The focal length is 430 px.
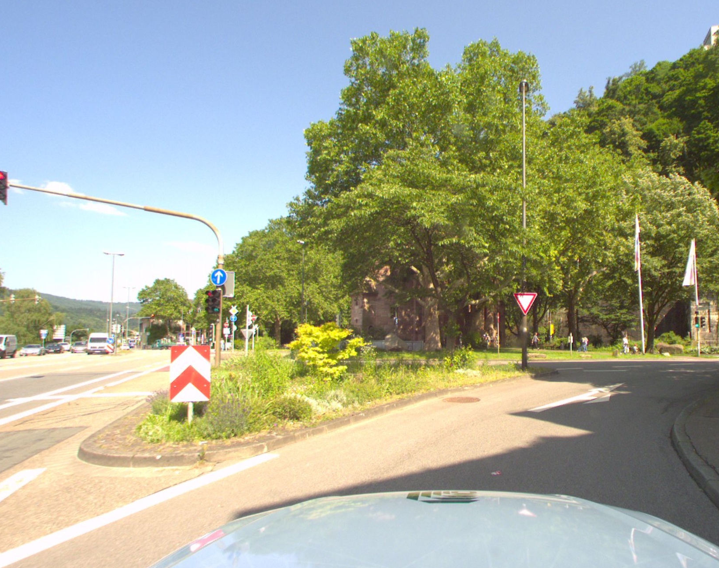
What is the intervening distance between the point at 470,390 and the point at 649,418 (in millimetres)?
4601

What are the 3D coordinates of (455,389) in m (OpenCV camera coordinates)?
(2.39, 2.54, 10.03)

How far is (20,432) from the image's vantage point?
7.78 m

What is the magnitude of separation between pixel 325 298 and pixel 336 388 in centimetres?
6681

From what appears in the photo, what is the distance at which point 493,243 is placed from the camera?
1183 centimetres

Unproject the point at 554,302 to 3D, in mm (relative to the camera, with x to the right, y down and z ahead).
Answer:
(31849, 2737, 65149)

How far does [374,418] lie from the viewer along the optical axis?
748 centimetres

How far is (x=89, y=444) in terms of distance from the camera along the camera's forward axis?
6.01 meters

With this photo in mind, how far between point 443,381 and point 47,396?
10.2 meters

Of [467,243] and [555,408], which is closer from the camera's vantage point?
[555,408]

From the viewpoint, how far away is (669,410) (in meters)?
6.81

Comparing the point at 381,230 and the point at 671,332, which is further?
the point at 671,332

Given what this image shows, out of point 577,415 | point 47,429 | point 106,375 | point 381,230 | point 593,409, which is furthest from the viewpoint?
point 106,375

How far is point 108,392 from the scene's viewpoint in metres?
13.1

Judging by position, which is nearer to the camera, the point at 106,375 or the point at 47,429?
the point at 47,429

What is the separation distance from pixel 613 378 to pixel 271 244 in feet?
231

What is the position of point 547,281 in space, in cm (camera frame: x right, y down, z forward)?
(1668, -34, 3558)

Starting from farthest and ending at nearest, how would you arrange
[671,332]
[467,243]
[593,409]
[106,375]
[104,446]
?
[671,332] > [106,375] > [467,243] > [593,409] > [104,446]

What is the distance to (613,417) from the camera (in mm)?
6529

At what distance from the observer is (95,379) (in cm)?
1748

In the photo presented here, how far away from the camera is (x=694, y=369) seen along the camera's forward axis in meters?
13.0

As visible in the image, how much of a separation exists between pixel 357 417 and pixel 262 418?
157cm

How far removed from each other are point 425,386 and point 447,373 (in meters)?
1.62
